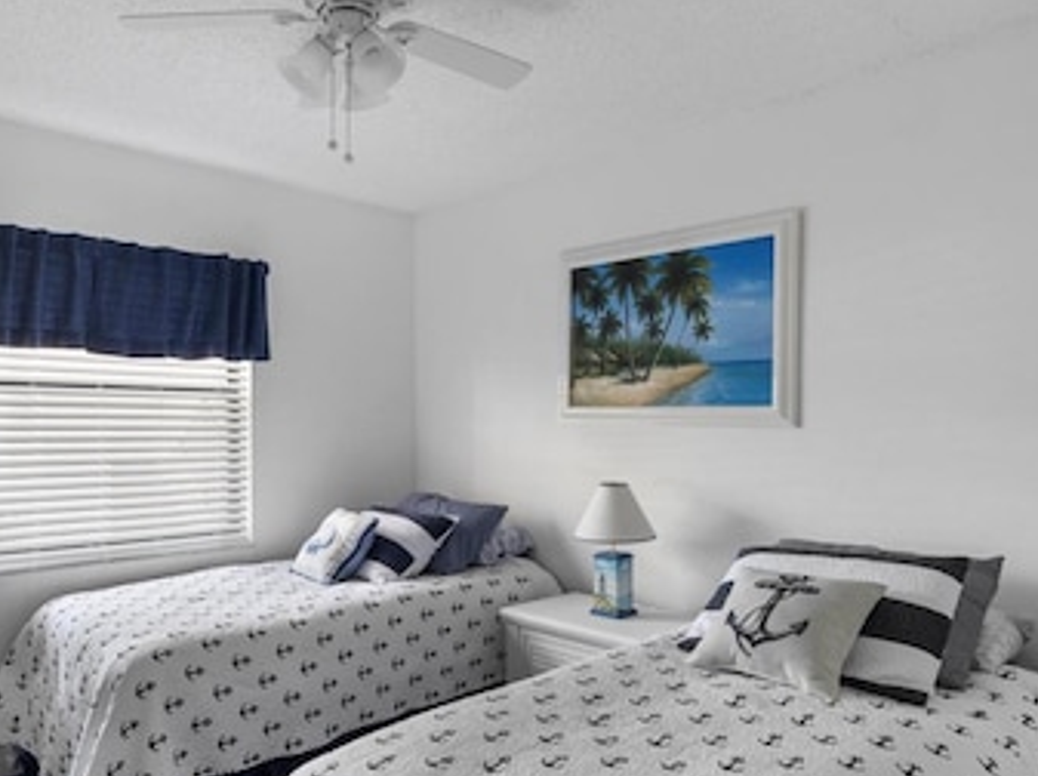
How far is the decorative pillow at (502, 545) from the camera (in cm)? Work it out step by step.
Edge pixels: (482, 549), (534, 549)
Physical span ~ 23.2 cm
Span in pixels = 534 - 482 = 52 px
Focal length ~ 810 px
Depth = focal length * physical span / span in pixels = 810 * 23.2 / 52 = 361.4 cm
